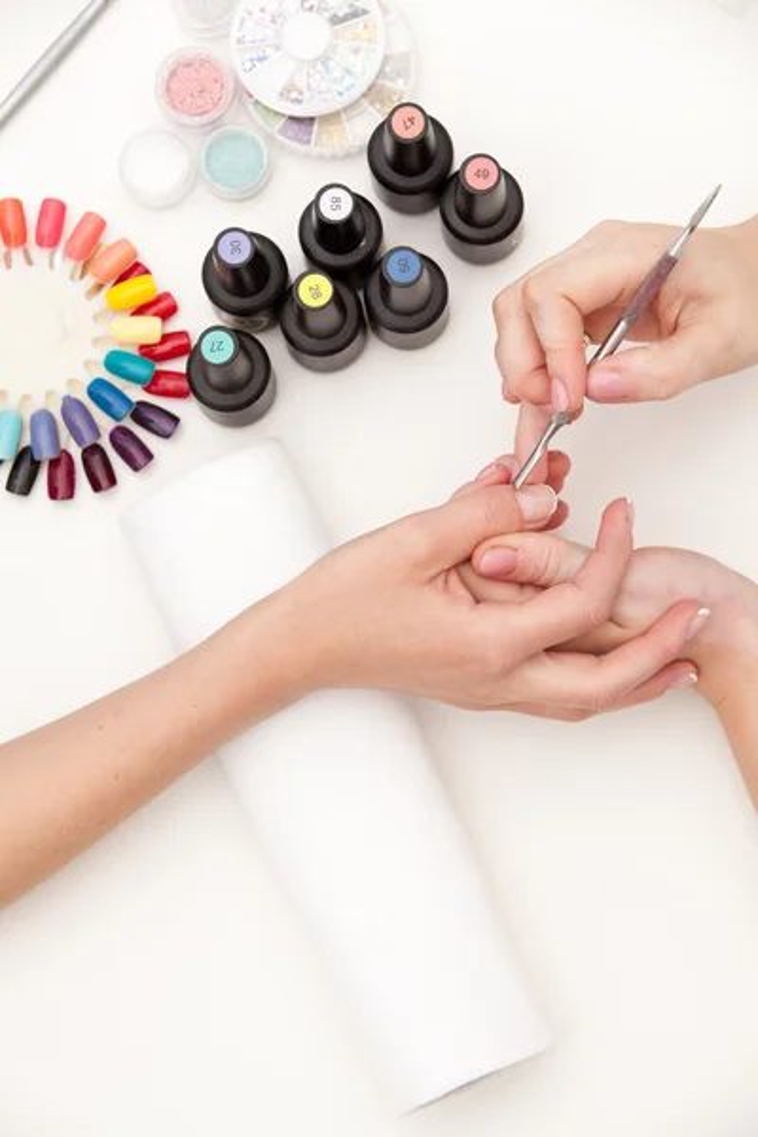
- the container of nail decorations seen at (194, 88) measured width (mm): 30
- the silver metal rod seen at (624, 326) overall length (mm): 121
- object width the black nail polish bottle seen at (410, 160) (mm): 31
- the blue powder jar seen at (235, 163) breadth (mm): 28
